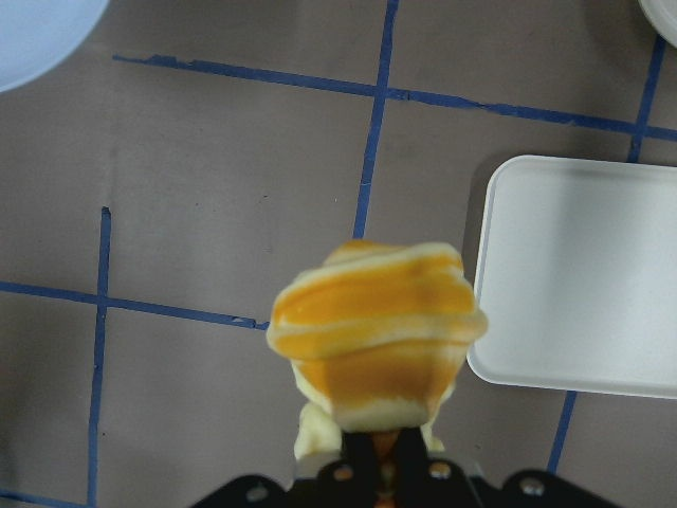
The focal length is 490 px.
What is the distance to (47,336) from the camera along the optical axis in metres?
0.504

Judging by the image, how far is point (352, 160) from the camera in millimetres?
458

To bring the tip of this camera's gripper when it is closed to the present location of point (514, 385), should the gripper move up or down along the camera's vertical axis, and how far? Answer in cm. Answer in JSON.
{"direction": "down", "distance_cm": 7.2}

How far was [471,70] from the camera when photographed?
0.439 metres

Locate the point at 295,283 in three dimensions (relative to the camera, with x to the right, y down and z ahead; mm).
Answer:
(-13, 8, 141)

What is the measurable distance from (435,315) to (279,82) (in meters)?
0.370

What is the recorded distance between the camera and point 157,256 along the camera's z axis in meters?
0.483

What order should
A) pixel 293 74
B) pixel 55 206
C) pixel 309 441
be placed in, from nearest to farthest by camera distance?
pixel 309 441
pixel 293 74
pixel 55 206

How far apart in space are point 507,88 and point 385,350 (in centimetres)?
38.3

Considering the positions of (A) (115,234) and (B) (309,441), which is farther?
(A) (115,234)

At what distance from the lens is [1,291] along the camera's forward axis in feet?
1.633

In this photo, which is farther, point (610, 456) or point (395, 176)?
point (610, 456)

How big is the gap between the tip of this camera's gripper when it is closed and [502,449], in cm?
40.2

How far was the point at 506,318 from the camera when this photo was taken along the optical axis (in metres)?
0.476

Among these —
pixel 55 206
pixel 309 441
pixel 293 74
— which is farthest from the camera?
pixel 55 206

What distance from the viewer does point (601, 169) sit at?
0.447 metres

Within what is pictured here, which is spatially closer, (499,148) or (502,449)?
(499,148)

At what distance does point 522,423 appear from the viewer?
1.630 ft

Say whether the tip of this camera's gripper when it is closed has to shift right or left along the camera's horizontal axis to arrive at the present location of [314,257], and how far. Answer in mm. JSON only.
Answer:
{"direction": "left", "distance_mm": 37}

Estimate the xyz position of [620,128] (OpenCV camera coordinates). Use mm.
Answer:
(252, -113, 442)

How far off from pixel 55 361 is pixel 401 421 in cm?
49.0

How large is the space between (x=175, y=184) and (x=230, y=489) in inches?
15.91

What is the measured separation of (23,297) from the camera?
0.498 meters

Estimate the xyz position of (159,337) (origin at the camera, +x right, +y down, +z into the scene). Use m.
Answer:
(-0.184, 0.084, 0.498)

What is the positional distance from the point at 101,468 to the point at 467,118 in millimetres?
521

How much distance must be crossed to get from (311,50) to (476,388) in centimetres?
36.0

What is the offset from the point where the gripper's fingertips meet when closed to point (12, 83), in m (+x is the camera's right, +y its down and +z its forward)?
(-0.219, -0.165, 0.147)
